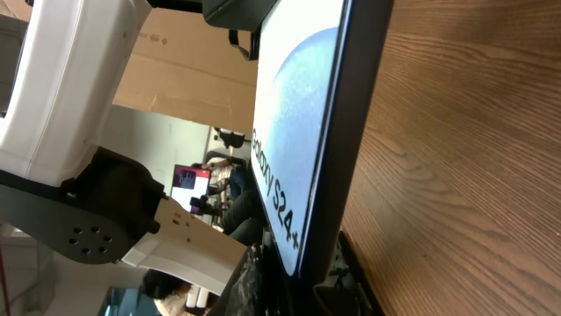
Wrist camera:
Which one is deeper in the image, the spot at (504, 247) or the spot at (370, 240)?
spot at (370, 240)

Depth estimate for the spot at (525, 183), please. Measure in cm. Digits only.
26.2

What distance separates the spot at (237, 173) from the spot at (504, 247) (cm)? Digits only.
336.0

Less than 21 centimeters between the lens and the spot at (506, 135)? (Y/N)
N

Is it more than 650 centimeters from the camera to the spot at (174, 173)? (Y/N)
N

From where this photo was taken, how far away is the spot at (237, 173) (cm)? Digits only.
354.8

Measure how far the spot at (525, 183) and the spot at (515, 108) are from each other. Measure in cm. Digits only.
7.7

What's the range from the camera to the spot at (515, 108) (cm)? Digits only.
28.3

